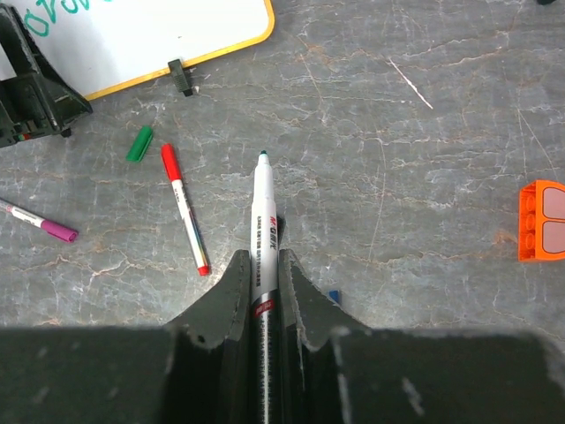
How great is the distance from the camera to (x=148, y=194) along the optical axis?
0.394m

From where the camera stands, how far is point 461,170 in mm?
350

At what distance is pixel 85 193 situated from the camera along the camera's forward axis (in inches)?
16.02

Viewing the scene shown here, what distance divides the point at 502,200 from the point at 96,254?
0.395 metres

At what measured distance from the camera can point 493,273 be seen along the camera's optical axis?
1.077 feet

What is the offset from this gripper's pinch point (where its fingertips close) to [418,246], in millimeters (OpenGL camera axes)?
(126, -13, -193)

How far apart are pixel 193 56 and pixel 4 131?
0.614 feet

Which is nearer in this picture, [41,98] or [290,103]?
[41,98]

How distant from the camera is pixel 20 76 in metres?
0.293

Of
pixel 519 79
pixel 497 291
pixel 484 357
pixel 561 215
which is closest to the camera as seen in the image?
pixel 484 357

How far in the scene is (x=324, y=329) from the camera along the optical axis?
76 millimetres

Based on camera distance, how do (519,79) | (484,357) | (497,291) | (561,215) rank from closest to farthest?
(484,357), (561,215), (497,291), (519,79)

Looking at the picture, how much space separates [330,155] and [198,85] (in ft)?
0.544

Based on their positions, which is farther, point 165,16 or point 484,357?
point 165,16

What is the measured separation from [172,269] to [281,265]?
272mm

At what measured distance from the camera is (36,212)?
0.412 metres

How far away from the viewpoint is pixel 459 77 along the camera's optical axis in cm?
36.7

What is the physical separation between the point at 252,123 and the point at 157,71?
115 mm

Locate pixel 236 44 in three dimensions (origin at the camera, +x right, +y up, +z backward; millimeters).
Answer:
(-48, 171, -387)

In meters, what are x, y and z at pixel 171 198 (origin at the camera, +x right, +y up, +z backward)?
(-0.114, 0.014, -0.390)

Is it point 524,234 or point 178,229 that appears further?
point 178,229

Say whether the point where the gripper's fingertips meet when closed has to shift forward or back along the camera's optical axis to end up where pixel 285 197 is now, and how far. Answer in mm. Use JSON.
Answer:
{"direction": "forward", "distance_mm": 221}

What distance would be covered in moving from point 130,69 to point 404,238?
0.324 meters

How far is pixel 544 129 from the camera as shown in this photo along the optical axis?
13.60 inches

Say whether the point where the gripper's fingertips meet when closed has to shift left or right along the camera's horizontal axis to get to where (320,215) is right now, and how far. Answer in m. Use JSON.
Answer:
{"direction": "right", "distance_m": 0.042}

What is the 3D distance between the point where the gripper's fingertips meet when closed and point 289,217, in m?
0.217

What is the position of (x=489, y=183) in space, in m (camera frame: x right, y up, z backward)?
(0.184, 0.026, -0.344)
